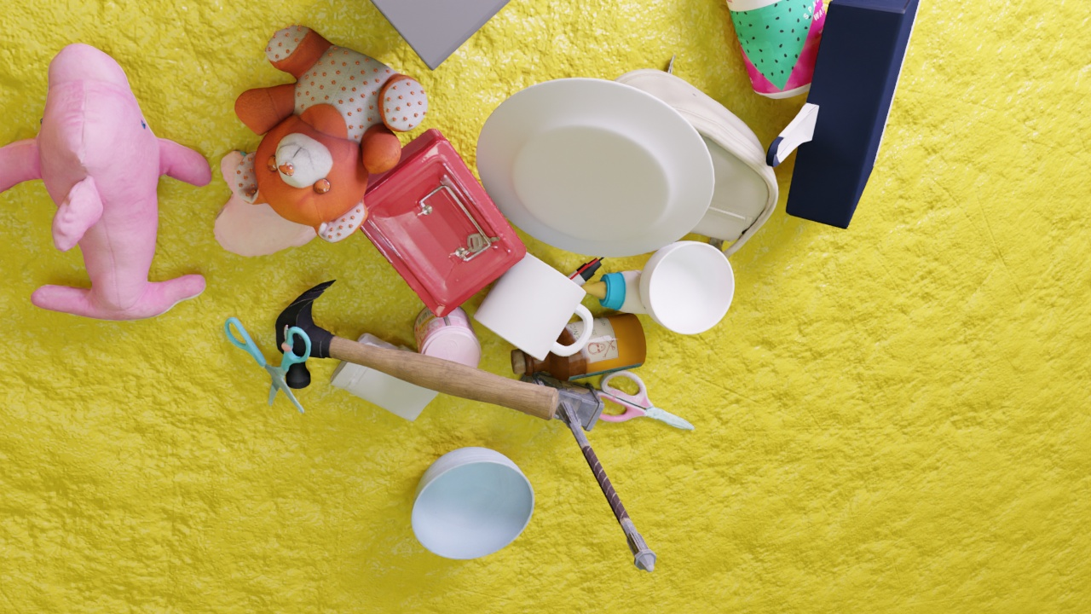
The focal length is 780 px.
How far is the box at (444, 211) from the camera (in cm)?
80.7
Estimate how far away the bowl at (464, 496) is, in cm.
97.5
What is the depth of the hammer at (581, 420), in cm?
84.5
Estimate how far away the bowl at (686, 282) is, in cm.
88.2
